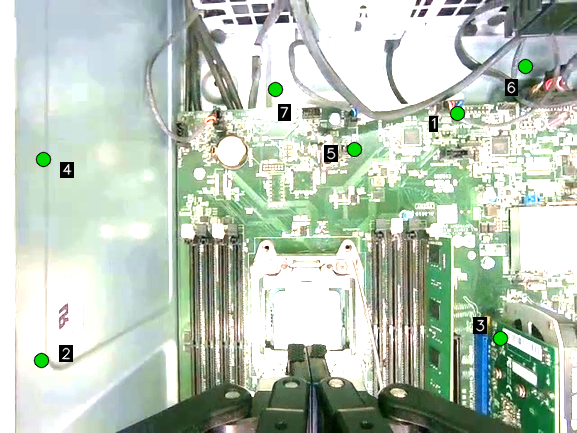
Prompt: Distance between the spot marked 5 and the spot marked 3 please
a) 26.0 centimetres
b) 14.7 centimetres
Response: b

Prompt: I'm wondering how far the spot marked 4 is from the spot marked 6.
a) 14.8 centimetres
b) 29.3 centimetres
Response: b

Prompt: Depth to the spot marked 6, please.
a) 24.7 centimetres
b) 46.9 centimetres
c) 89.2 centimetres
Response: a

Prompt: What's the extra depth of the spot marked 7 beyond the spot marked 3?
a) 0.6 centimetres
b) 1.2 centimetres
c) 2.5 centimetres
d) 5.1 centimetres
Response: d

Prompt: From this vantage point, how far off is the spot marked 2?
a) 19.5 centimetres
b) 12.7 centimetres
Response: b

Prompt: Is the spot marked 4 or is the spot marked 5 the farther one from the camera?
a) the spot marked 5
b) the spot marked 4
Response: a

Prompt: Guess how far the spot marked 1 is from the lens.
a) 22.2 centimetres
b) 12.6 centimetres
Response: a

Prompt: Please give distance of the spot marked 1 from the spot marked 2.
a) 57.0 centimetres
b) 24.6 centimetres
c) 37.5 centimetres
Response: b

